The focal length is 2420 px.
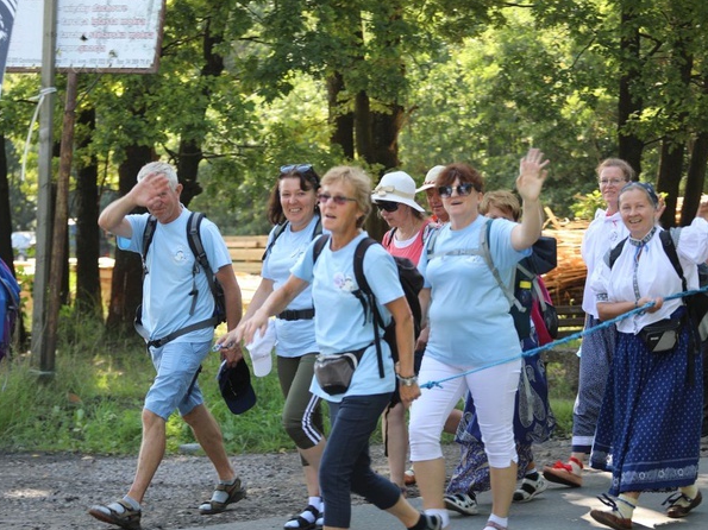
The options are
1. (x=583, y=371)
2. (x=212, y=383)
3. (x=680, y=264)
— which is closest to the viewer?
(x=680, y=264)

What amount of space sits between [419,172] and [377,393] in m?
54.5

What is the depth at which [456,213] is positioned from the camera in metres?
12.1

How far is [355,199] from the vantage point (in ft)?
35.1

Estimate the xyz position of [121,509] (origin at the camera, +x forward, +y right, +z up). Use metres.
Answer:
(12.51, -1.20, -1.27)

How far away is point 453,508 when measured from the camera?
13.5 metres

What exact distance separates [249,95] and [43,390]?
9.20 m

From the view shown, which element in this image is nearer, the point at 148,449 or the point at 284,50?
the point at 148,449

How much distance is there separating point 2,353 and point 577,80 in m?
21.5

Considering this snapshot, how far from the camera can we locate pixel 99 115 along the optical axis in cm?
2725

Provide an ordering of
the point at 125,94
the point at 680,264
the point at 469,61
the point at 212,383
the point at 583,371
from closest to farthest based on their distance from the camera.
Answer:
the point at 680,264 → the point at 583,371 → the point at 212,383 → the point at 125,94 → the point at 469,61

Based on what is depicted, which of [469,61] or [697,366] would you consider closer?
[697,366]

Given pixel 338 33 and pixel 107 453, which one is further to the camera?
pixel 338 33

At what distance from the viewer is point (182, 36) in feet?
93.6

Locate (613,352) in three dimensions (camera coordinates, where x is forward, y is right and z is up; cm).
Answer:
(1391, 149, -50)

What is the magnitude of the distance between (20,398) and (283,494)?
4.62 meters

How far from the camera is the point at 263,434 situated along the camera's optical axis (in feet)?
59.5

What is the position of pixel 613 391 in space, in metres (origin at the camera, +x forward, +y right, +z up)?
(13.22, 1.42, -0.69)

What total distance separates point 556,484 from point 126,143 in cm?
1145

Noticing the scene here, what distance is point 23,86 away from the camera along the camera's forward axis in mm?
29189

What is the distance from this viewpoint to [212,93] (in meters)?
26.7

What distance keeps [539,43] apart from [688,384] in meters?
30.3

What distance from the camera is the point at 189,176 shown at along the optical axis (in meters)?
31.8
